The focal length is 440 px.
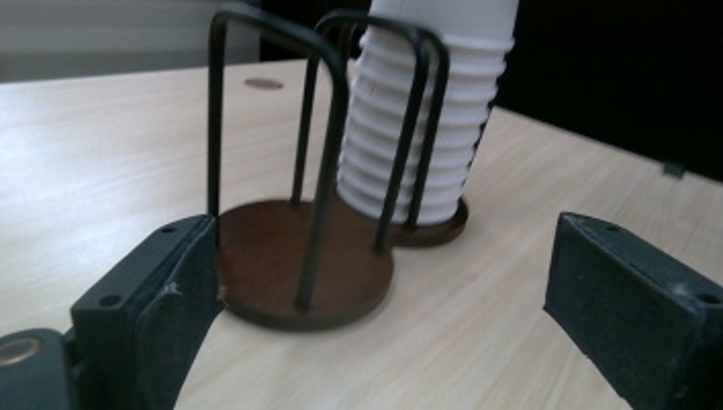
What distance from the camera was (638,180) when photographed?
46.4 cm

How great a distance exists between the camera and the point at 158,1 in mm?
1459

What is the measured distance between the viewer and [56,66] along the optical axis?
130.0cm

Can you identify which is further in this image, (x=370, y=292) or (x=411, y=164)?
(x=411, y=164)

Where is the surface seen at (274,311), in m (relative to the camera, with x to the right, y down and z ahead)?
(-0.039, 0.048, 0.198)

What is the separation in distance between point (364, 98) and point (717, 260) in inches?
11.69

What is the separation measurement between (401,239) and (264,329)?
0.107m

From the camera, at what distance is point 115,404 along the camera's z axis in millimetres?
64

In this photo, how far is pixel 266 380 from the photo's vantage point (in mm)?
180

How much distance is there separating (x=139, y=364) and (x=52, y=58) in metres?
1.583

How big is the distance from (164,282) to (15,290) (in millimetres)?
179

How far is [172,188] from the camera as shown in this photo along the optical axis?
29.7cm

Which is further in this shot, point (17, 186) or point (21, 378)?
point (17, 186)

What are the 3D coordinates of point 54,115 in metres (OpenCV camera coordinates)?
(-0.263, -0.077, 0.365)

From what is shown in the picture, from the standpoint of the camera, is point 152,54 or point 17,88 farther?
point 152,54

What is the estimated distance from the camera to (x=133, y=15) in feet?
4.647

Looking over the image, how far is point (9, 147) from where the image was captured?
30.5 centimetres

